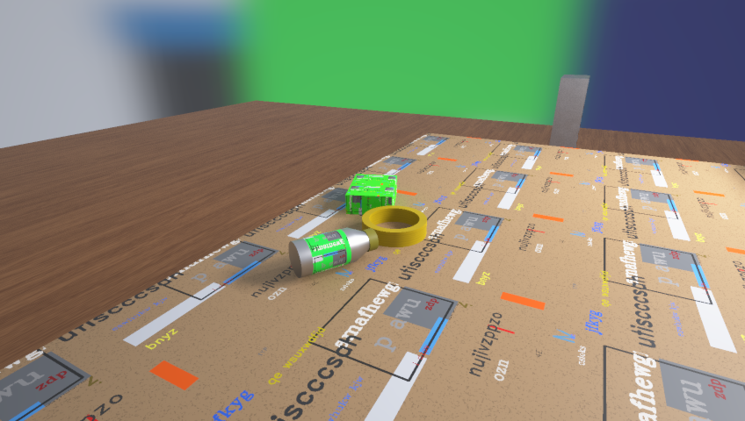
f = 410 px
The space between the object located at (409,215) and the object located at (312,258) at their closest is 0.02 m.
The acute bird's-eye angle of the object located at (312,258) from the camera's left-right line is 30 deg.
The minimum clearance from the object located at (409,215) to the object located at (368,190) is 0.01 m.
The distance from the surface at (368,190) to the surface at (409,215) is 0.09 m.
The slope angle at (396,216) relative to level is 90 deg.
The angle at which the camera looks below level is 23 deg.
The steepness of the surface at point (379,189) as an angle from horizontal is 0 deg.
